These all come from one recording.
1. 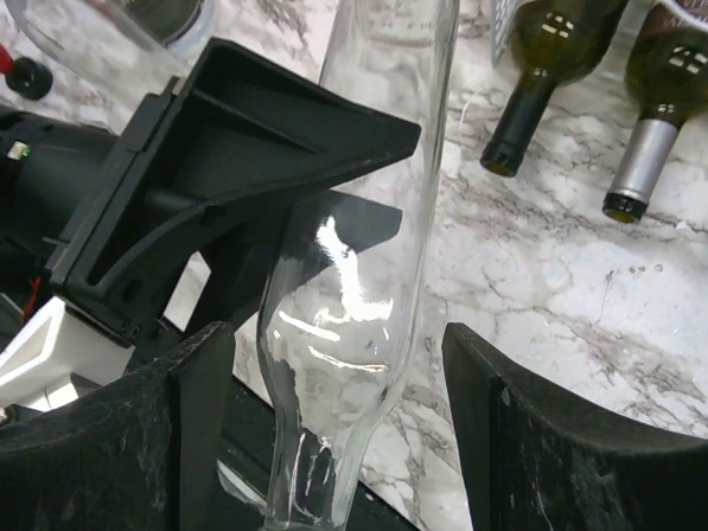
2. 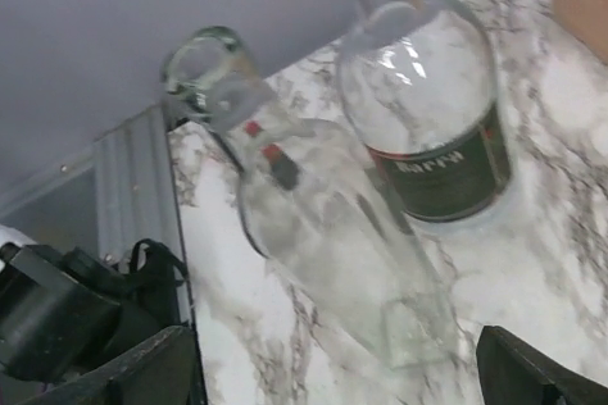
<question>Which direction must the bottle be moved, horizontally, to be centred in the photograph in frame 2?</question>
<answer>left</answer>
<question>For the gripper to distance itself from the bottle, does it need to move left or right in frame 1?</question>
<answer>left</answer>
